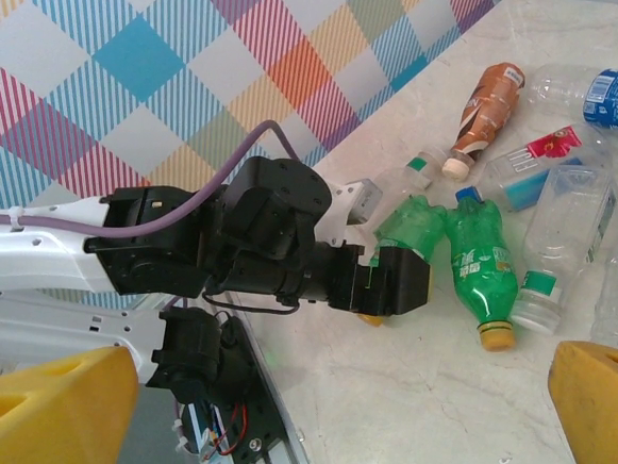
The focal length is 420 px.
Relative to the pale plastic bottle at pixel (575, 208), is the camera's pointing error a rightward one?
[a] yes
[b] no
b
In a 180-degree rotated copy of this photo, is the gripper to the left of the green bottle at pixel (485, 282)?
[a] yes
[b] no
b
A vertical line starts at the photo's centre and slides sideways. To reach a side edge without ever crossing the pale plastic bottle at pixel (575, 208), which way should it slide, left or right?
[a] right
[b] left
b
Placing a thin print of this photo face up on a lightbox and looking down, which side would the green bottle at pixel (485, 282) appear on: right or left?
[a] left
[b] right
b
